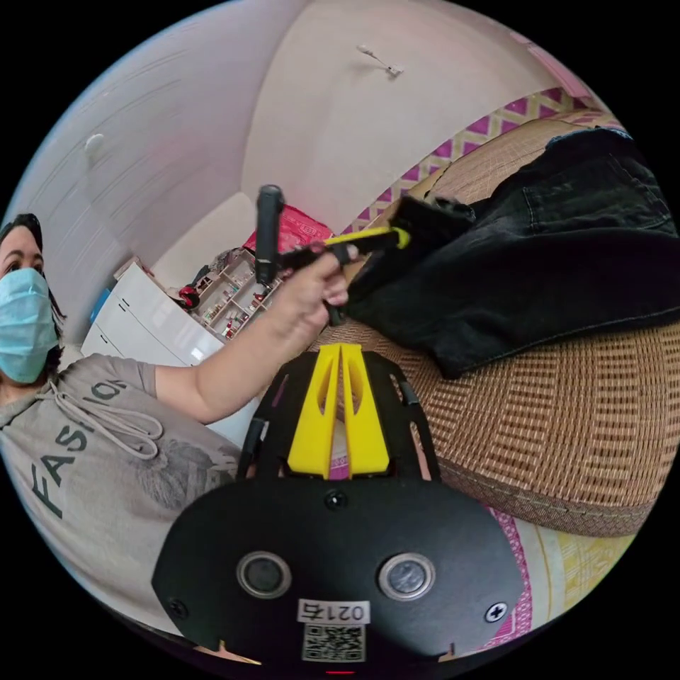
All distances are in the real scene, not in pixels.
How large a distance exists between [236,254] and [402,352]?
3581mm

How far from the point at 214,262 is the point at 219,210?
1.11m

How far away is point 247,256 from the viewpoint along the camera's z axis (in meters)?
3.12

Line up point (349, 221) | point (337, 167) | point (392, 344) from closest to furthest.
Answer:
1. point (392, 344)
2. point (337, 167)
3. point (349, 221)

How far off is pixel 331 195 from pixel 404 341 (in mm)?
3014

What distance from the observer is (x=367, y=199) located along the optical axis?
2209 millimetres

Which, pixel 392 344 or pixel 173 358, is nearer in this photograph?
pixel 392 344

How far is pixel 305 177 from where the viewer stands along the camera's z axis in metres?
2.32

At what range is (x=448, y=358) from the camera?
0.25 m

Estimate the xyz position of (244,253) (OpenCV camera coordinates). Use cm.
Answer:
(-170.0, -158.2, 302.9)

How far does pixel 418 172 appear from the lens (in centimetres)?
153.9

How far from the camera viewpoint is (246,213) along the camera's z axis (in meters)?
3.07

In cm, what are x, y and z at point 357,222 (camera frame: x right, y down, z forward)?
(22.6, -180.6, 263.6)

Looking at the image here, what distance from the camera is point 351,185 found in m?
2.13

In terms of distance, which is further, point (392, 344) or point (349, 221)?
point (349, 221)

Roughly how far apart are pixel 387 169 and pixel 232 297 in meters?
2.90

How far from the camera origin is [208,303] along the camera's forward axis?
9.589ft

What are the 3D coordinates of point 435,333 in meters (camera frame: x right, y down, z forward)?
(0.145, -0.018, 0.290)

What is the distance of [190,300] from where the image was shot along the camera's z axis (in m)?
2.52

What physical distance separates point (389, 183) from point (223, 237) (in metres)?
2.89

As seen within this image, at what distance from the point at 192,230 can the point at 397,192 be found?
3.42m

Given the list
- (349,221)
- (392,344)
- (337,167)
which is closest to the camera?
(392,344)
